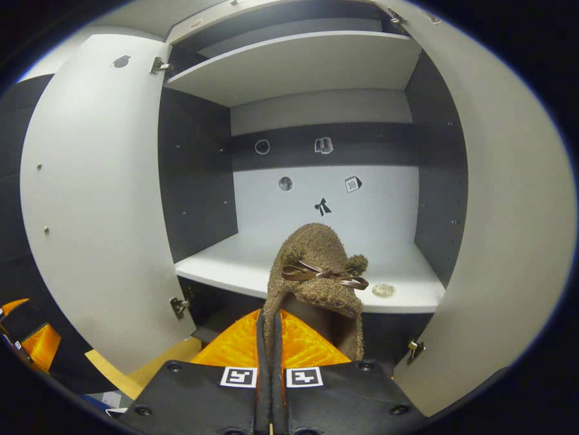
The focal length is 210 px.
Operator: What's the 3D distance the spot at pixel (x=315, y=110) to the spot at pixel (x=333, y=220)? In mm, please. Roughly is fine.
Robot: 320
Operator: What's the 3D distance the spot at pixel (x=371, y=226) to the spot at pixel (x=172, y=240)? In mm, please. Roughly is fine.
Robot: 450
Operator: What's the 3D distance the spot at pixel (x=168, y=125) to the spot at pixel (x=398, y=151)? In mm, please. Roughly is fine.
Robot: 504
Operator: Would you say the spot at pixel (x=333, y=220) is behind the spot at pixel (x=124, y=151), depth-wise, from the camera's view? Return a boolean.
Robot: True
